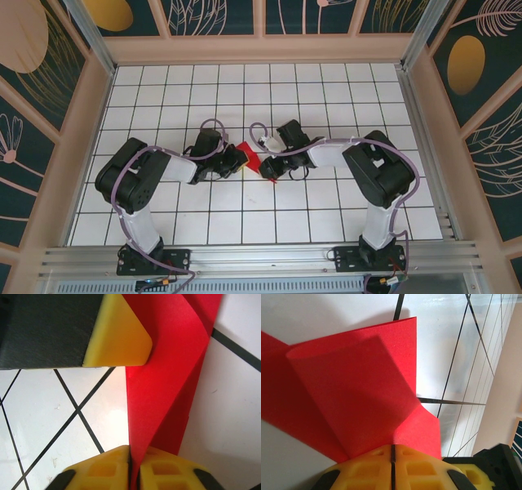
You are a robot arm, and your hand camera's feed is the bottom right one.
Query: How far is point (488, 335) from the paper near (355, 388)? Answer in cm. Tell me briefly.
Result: About 30.2 cm, straight-line.
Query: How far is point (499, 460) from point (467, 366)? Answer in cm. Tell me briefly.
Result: Around 11.8 cm, point to point.
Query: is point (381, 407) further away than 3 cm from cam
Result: yes
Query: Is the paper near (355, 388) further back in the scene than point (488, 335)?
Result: no
